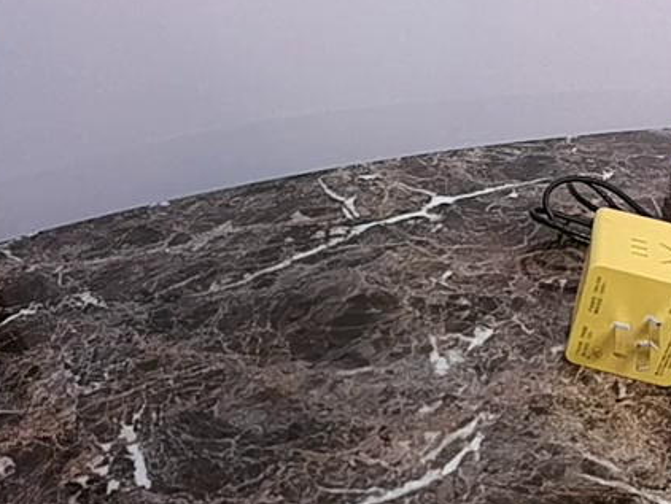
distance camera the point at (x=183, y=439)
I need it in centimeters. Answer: 22.5 centimetres
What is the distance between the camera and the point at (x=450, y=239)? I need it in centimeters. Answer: 35.1 centimetres
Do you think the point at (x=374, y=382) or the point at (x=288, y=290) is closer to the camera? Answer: the point at (x=374, y=382)
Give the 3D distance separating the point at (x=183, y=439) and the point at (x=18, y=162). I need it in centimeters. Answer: 30.9 centimetres
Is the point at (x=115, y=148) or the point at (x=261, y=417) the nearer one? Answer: the point at (x=261, y=417)
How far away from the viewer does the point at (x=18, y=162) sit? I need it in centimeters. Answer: 40.1 centimetres
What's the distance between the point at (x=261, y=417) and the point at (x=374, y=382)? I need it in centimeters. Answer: 5.5 centimetres
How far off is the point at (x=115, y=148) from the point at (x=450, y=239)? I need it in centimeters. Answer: 27.8 centimetres
